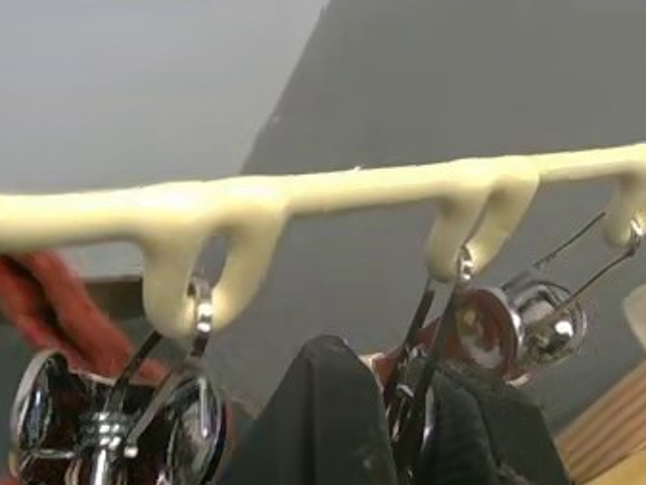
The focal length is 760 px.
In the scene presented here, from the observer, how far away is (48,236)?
7.7 centimetres

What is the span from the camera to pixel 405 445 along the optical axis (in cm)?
8.4

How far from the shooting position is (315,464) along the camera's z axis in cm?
6.7

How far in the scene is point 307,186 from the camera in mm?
90

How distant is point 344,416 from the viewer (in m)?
0.07

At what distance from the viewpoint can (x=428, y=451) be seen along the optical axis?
82 mm

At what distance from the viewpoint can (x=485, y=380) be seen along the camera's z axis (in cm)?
8.5

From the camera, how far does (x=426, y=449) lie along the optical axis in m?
0.08
